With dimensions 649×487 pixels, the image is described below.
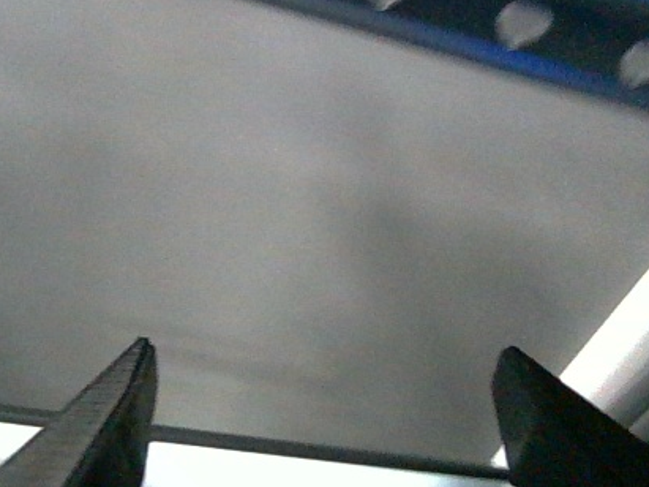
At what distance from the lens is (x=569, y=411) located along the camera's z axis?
0.086 meters

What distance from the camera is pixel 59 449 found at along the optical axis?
7.0 centimetres

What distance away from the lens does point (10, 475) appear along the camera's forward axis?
64mm

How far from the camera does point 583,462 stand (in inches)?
3.13

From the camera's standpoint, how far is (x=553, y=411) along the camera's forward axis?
8.7cm
